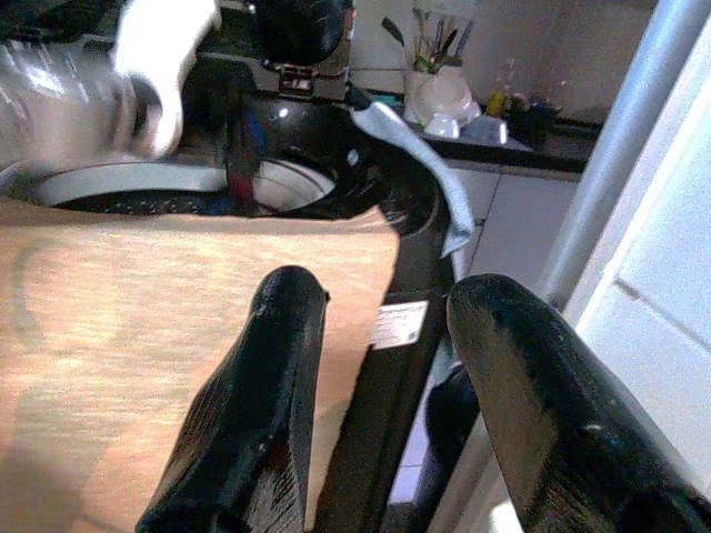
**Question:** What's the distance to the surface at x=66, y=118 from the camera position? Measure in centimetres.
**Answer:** It's 26.2 cm away.

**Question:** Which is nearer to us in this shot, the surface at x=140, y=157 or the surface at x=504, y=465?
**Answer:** That's the surface at x=504, y=465.

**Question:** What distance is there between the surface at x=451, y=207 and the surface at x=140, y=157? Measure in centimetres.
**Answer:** Roughly 23.0 cm in a straight line.

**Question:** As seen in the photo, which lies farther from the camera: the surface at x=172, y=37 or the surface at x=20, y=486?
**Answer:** The surface at x=20, y=486 sits farther back.

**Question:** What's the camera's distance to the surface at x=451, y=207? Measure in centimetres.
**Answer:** Maybe 35.8 cm.

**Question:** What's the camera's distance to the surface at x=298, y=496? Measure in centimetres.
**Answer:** It's about 6.8 cm away.

